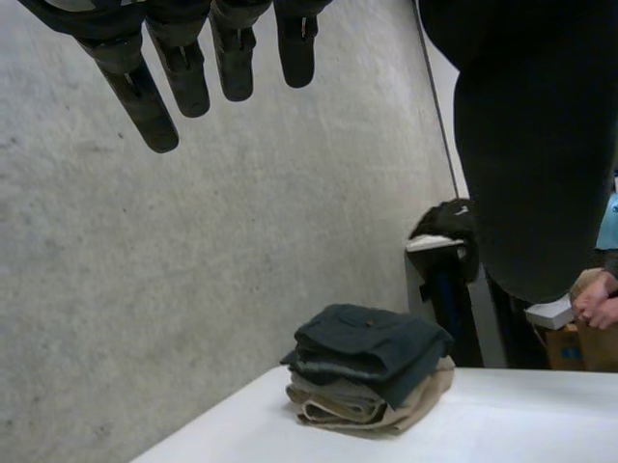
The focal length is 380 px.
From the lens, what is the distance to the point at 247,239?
986 mm

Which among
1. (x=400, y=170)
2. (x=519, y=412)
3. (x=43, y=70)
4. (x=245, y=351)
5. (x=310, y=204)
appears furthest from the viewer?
(x=400, y=170)

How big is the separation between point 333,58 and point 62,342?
4.536 feet

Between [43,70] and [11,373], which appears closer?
[11,373]

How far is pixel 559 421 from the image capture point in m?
0.490

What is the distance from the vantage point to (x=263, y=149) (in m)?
1.096

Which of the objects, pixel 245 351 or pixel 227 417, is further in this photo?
pixel 245 351

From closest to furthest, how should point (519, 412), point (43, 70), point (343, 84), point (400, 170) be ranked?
point (519, 412) → point (43, 70) → point (343, 84) → point (400, 170)

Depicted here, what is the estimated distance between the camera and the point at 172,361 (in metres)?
0.759

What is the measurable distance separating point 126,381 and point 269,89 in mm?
889

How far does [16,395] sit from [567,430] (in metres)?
0.757

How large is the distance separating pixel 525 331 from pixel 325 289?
1.129 m

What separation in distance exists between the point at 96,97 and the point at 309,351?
0.624 m

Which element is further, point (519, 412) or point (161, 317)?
point (161, 317)

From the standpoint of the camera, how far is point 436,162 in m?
2.451

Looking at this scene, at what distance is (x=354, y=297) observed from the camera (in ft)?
4.461

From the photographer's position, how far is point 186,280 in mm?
819

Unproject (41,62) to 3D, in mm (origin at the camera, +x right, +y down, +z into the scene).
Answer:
(-471, -303, 657)

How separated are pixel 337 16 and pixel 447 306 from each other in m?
1.454

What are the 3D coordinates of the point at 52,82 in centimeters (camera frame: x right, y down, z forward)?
(-45.8, -27.1, 66.8)

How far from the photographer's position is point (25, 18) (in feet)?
2.136

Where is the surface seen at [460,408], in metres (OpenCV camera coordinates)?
(0.228, 0.264, 0.571)

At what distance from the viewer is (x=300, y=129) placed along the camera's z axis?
1262 millimetres
